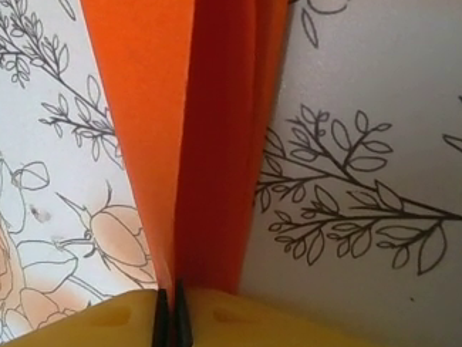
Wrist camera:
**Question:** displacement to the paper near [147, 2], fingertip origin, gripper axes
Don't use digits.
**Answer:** left by zero centimetres; up by five centimetres; forward by one centimetre

